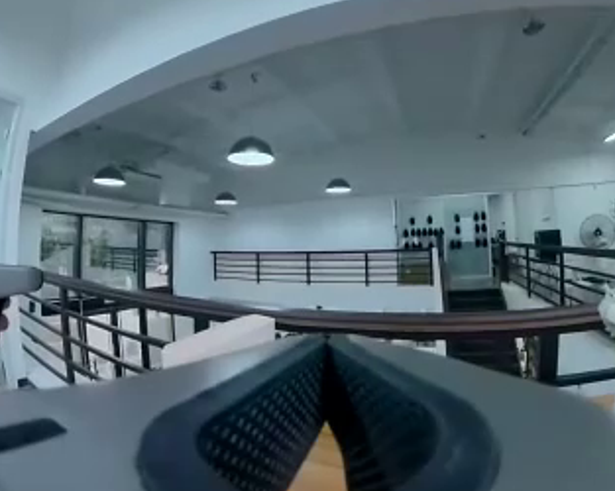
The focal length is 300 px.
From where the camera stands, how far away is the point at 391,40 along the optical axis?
9.096 ft

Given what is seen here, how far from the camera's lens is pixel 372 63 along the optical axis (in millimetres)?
3255

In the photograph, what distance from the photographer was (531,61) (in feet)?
9.216

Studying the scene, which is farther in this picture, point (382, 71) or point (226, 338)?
point (382, 71)

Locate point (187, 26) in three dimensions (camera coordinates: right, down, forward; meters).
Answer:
(-0.632, -1.066, 1.186)

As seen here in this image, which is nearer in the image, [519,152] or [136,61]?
[136,61]

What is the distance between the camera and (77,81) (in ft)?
5.435

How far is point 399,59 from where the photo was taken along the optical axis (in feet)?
10.314

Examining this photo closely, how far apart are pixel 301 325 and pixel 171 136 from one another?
555.4 centimetres

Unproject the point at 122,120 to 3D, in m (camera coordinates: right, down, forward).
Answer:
(-3.257, -2.028, 4.429)

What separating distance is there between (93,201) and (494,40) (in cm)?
677.2

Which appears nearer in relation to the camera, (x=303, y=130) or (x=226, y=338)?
(x=226, y=338)

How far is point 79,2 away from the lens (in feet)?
6.152

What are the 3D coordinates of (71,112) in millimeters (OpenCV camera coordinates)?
(-1713, -862, 1690)

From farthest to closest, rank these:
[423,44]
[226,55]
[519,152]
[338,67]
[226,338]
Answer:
[519,152], [338,67], [423,44], [226,55], [226,338]

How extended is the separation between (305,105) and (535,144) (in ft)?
16.130

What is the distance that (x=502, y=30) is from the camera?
234.6cm

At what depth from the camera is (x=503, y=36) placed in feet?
7.990

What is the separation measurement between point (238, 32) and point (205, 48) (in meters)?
0.205

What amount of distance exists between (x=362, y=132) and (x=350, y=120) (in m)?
0.607

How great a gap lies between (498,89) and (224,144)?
5238 mm

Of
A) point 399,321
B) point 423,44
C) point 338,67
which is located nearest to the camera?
point 399,321

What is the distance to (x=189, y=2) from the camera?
47.12 inches
